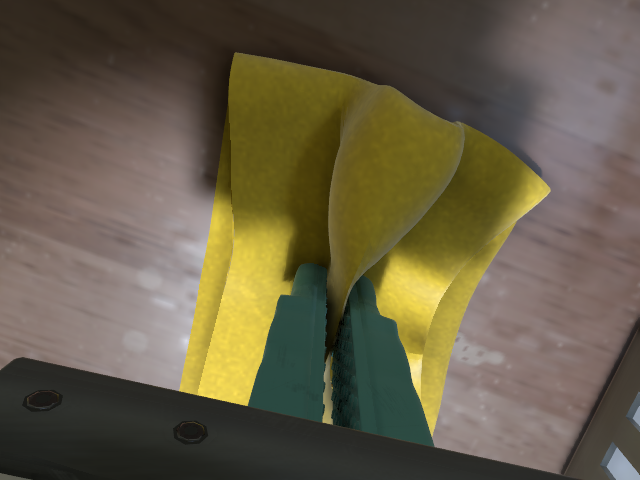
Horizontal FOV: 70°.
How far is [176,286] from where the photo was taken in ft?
0.617

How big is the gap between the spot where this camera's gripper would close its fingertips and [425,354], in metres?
0.049

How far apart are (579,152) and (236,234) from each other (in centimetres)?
13.1

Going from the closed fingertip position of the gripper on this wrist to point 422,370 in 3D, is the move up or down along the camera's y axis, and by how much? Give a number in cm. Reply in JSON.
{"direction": "down", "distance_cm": 3.3}

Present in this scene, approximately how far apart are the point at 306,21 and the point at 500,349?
0.496 ft

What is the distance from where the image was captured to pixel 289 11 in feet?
0.524

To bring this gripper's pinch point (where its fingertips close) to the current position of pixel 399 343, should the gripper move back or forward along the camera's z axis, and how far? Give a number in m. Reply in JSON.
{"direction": "back", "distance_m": 0.054}

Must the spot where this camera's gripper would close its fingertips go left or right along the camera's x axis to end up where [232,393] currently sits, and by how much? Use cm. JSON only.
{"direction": "left", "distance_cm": 4.1}

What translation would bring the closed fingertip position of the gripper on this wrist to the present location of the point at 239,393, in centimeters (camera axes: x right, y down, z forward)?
(-3.8, 4.3, 1.0)

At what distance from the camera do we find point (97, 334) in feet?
0.638

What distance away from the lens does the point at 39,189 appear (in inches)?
7.01

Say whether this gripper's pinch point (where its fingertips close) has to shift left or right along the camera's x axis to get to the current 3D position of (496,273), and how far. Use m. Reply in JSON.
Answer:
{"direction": "right", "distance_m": 0.067}

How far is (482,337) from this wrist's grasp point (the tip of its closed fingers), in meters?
0.067

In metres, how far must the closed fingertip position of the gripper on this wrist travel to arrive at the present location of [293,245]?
0.026

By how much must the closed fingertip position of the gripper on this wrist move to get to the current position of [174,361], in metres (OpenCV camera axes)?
(-0.067, 0.030, 0.013)

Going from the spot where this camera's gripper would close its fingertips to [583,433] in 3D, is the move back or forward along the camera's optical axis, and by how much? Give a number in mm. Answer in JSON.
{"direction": "forward", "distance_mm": 20}

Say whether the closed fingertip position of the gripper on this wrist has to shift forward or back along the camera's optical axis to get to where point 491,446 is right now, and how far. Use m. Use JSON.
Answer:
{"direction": "forward", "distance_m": 0.022}

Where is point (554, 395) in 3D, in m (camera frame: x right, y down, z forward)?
(0.102, 0.068, 0.199)

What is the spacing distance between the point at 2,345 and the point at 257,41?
0.166m

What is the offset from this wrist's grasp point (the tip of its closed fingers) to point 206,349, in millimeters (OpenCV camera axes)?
(-52, 24, 10)
